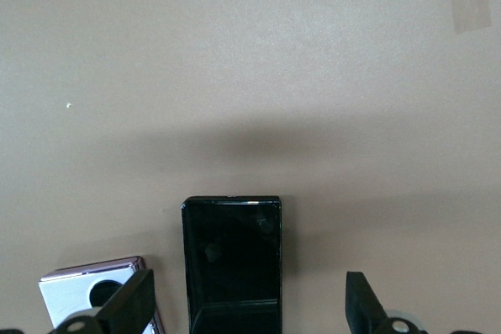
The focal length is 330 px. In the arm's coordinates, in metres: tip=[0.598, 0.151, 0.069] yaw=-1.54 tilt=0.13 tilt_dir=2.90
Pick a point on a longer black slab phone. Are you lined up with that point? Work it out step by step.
Longer black slab phone: pixel (232, 233)
Spot straight below the gripper: (260, 223)
Gap right in the picture ≈ -0.019 m
Gap up in the picture ≈ -0.007 m
Picture right, in the arm's axes = (cos(yaw), sin(yaw)) = (cos(-1.54), sin(-1.54)) = (0.031, -1.000)
Picture up, in the arm's axes = (-sin(yaw), cos(yaw)) = (1.000, 0.031)
Move = gap right × picture right + gap up × picture up = -0.019 × (0.031, -1.000) + (-0.007) × (1.000, 0.031) = (-0.008, 0.019) m
Target = tip + move = (0.598, 0.151) + (-0.008, 0.019) = (0.590, 0.170) m
Length of the move = √((-0.008)² + 0.019²) = 0.021 m
Lined up (within 0.02 m)? 0.021 ≥ 0.02, so no
